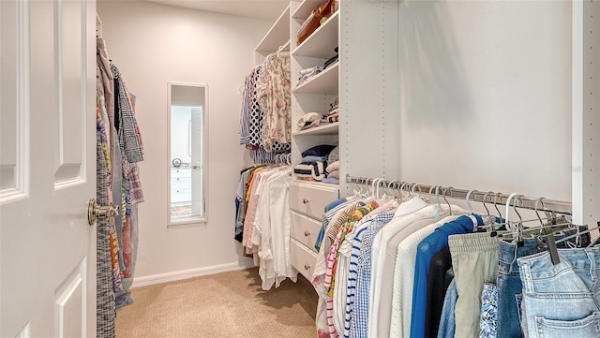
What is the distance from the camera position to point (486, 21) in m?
1.25

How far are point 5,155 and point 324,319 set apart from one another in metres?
1.22

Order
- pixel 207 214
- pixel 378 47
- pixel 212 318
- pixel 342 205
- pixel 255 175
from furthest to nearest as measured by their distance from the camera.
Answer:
pixel 207 214, pixel 255 175, pixel 212 318, pixel 378 47, pixel 342 205

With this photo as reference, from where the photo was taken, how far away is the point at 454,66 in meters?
1.39

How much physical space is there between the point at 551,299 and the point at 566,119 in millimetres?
661

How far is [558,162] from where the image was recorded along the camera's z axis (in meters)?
1.01

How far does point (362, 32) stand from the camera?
160 centimetres

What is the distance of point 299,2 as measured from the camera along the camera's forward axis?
2.21 metres

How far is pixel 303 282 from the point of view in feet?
9.21

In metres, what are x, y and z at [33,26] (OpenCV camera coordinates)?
(-0.44, -0.23, 0.52)

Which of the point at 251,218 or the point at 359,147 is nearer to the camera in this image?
the point at 359,147

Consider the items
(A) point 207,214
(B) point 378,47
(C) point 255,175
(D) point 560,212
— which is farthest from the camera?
(A) point 207,214

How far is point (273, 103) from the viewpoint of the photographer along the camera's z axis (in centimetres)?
242

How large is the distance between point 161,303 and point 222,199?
1.06 m

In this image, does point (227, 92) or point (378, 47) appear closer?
point (378, 47)

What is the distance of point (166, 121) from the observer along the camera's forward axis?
2.93 meters

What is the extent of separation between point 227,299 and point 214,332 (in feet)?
1.57

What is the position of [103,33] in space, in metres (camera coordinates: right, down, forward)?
(-1.68, -1.16, 2.69)

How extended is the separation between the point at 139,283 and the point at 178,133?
1405mm

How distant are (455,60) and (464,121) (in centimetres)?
28

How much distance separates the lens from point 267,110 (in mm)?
2477

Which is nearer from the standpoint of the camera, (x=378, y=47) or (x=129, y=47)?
(x=378, y=47)

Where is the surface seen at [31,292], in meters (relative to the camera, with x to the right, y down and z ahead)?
(-0.42, 0.19, 0.49)
